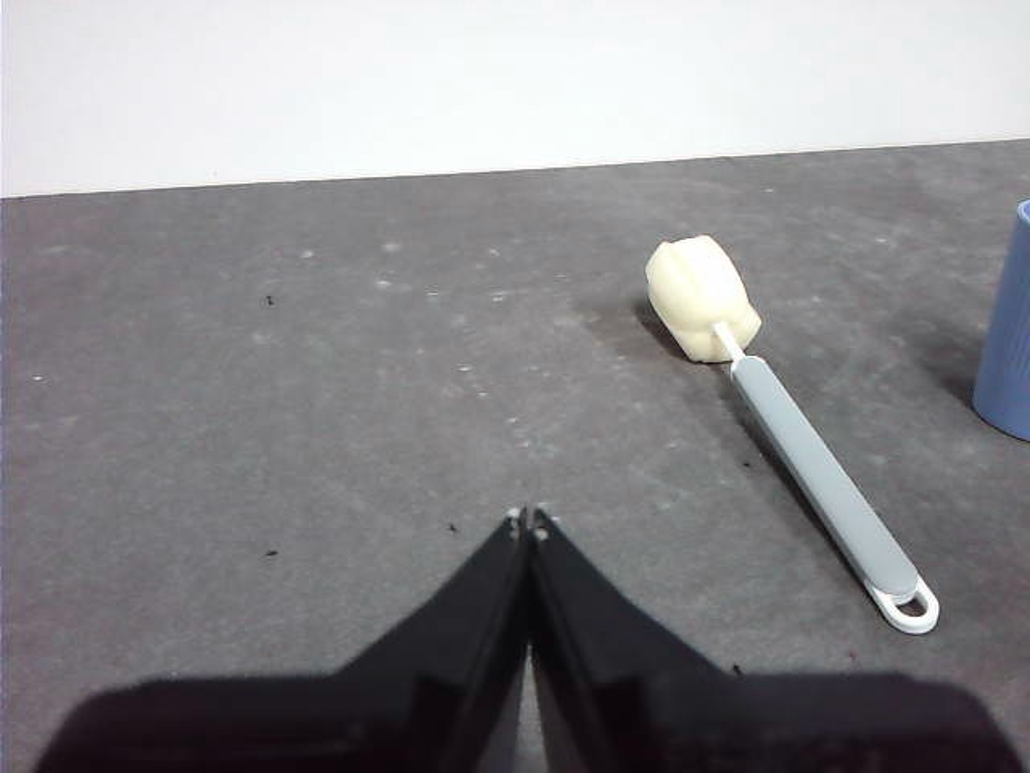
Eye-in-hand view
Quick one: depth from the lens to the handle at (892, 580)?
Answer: 27 cm from the camera.
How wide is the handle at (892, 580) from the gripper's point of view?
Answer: Around 2 cm, I'd say.
